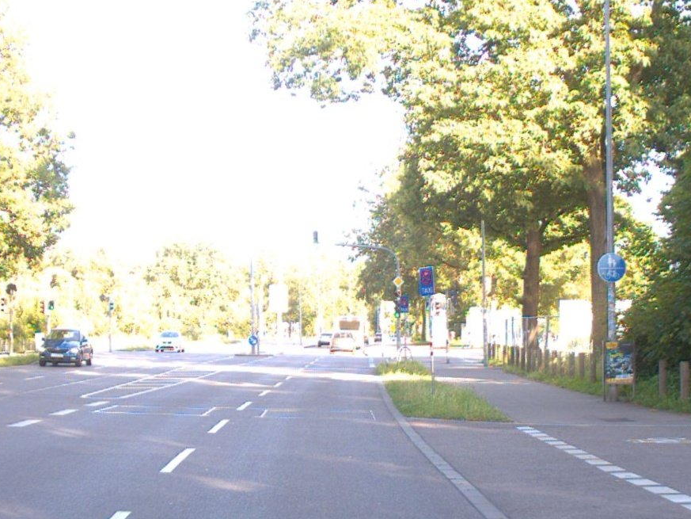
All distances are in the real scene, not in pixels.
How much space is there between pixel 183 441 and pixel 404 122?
2565 centimetres

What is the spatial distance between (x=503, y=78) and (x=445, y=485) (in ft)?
98.0

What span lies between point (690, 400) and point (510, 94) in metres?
20.2

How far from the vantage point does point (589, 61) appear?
40.8 metres

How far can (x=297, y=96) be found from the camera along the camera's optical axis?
132 feet

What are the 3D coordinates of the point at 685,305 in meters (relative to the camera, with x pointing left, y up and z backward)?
(-6.26, -0.81, -23.86)

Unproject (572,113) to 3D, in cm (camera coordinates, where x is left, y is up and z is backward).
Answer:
(-695, 424, -3989)

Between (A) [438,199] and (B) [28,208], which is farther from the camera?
(B) [28,208]

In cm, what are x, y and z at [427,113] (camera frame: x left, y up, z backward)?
(-272, 459, -4286)

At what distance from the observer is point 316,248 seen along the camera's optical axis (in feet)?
197

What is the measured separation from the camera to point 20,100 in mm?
54803

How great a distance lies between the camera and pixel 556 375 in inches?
1533

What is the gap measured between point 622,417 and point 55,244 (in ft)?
134

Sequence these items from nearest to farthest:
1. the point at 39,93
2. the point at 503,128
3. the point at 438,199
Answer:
the point at 503,128 → the point at 438,199 → the point at 39,93

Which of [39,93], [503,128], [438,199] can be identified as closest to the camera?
[503,128]

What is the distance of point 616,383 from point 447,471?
16.2 meters

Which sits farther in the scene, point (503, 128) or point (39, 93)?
point (39, 93)

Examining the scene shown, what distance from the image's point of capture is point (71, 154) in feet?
195

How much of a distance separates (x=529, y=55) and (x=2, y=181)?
25313 millimetres

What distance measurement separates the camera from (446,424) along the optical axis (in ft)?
73.0

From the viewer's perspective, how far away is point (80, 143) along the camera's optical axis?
5912cm

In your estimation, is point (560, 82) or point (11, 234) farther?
point (11, 234)

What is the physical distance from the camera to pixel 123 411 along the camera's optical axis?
23.9 metres
